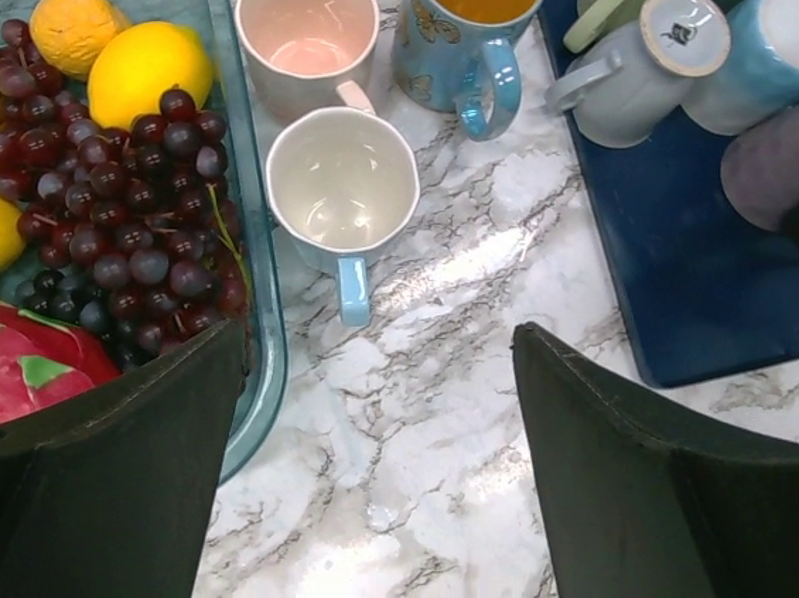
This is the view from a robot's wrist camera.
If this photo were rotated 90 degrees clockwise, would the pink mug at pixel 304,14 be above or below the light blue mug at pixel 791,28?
above
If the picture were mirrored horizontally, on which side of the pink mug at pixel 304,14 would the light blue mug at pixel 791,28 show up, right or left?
left
